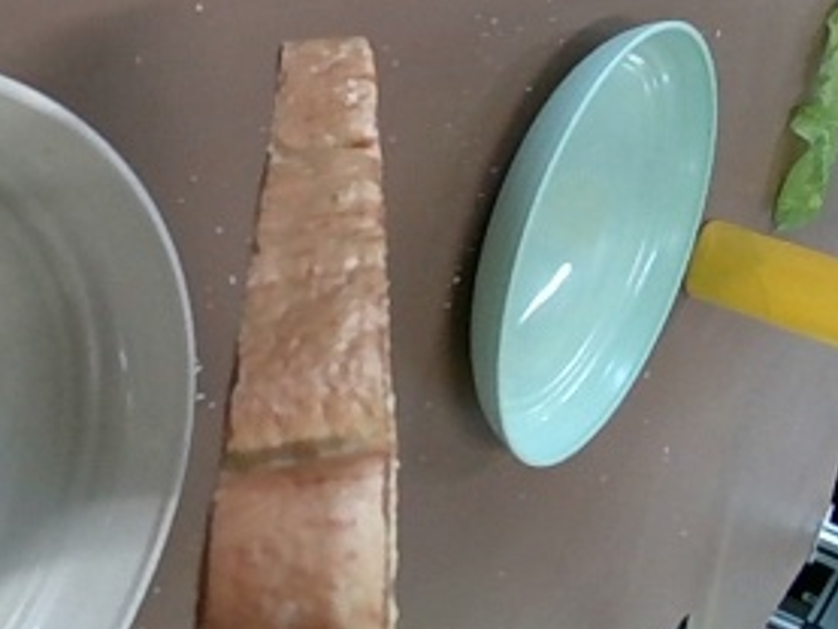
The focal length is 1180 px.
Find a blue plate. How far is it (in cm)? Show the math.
Location: (597, 213)
Endpoints: (517, 456), (661, 23)
Span in pixels = sqrt((661 - 517)^2 + (456 - 23)^2) = 456 px
Physical span: about 19.1 cm
Depth = focal length * physical span / span in pixels = 1180 * 19.1 / 456 = 49.4 cm
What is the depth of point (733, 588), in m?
1.143
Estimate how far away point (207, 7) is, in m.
0.292
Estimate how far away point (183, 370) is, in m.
0.289
